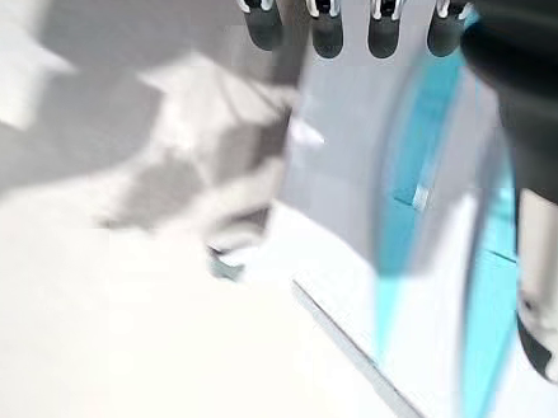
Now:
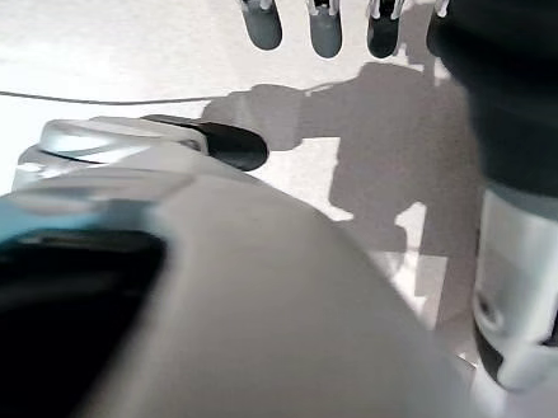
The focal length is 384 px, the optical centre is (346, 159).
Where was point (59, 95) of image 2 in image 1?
out of view
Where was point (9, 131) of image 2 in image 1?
out of view
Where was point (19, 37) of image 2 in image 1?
out of view
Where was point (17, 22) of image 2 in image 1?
out of view
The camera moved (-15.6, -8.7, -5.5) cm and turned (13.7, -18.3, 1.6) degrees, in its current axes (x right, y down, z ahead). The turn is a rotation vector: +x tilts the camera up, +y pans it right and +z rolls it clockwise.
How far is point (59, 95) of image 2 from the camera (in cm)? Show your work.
In image 1: out of view, so can't triangulate
Depth ≈ 56.0 cm
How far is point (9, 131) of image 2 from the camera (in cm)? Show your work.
In image 1: out of view, so can't triangulate
Depth ≈ 54.5 cm
